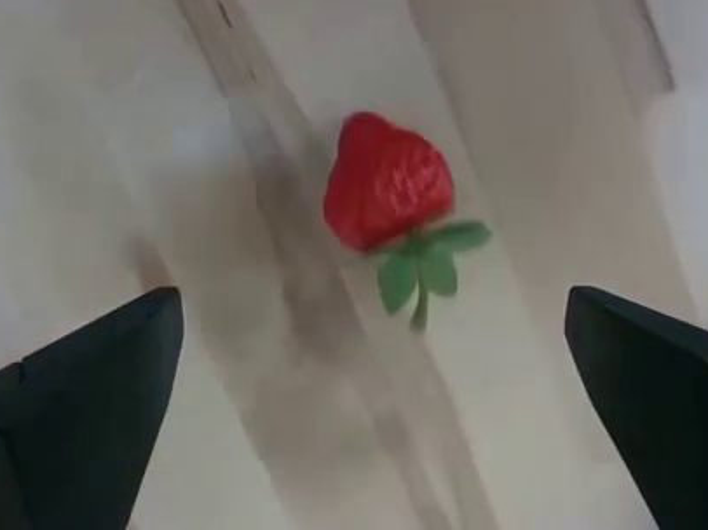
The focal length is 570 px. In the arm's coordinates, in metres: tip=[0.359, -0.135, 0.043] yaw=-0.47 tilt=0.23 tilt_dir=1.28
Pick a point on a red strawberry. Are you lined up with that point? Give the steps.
Red strawberry: pixel (386, 185)
Where the gripper would land: (388, 278)
Error right in the picture ≈ -0.001 m
Error up in the picture ≈ 0.022 m
Picture right, in the arm's axes = (cos(yaw), sin(yaw)) = (cos(-0.47), sin(-0.47)) = (0.892, -0.453)
Picture up, in the arm's axes = (-sin(yaw), cos(yaw)) = (0.453, 0.892)
Move = error right × picture right + error up × picture up = -0.001 × (0.892, -0.453) + 0.022 × (0.453, 0.892) = (0.009, 0.020) m
New position = tip + move = (0.359, -0.135) + (0.009, 0.020) = (0.368, -0.115) m
Distance to move = √(0.009² + 0.020²) = 0.022 m
Lined up (within 0.02 m)? 0.022 ≥ 0.02, so no
